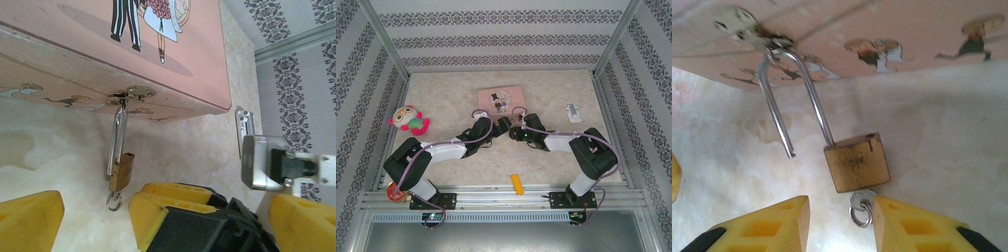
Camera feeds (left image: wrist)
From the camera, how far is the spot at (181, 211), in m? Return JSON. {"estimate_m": 0.129}
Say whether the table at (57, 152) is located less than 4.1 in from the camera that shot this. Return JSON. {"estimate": false}
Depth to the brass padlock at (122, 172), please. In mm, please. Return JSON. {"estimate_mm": 180}
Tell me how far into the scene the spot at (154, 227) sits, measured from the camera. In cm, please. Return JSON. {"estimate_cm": 13.1}
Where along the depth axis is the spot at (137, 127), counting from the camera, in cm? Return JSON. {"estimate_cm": 22.9}
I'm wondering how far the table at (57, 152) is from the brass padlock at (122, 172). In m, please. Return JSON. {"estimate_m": 0.054}
